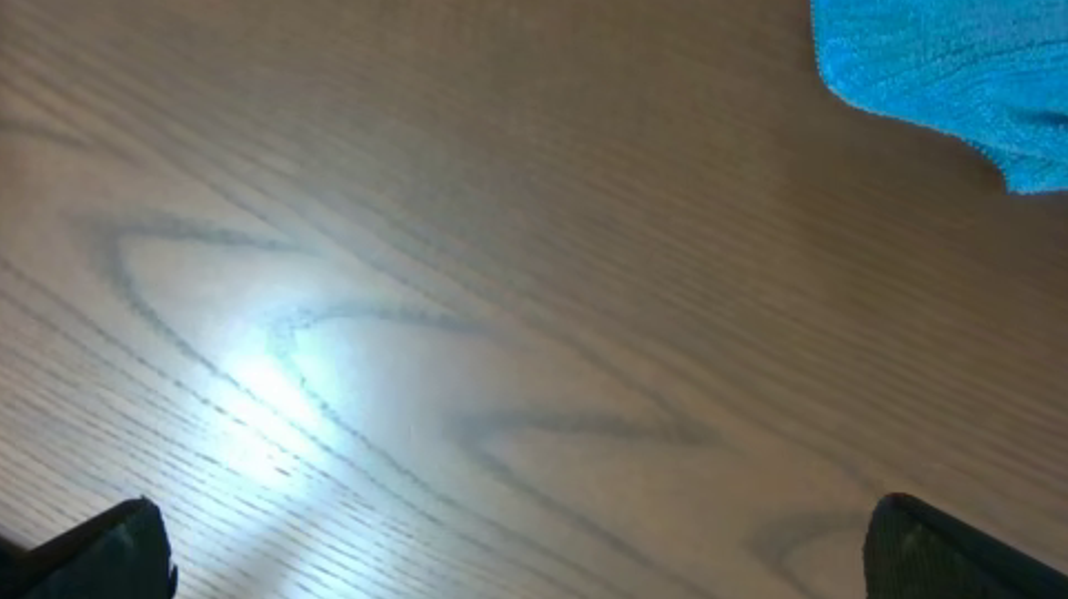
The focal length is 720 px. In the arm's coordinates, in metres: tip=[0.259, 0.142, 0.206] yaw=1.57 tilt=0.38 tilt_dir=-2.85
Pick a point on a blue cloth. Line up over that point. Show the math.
Blue cloth: pixel (1018, 12)
Spot straight below the gripper: (565, 339)
Offset right in the image: about 0.157 m
Offset up in the image: about 0.123 m
Image right, in the arm's axes = (cos(yaw), sin(yaw)) = (cos(1.57), sin(1.57)) = (0.001, 1.000)
Image up, in the arm's axes = (-sin(yaw), cos(yaw)) = (-1.000, 0.001)
Move = offset right * image right + offset up * image up = 0.157 * (0.001, 1.000) + 0.123 * (-1.000, 0.001) = (-0.123, 0.157) m
New position = tip + move = (0.259, 0.142) + (-0.123, 0.157) = (0.136, 0.299) m
Length of the move = sqrt((-0.123)^2 + 0.157^2) = 0.199 m
Lined up before moving (within 0.02 m)? 0.199 >= 0.02, so no
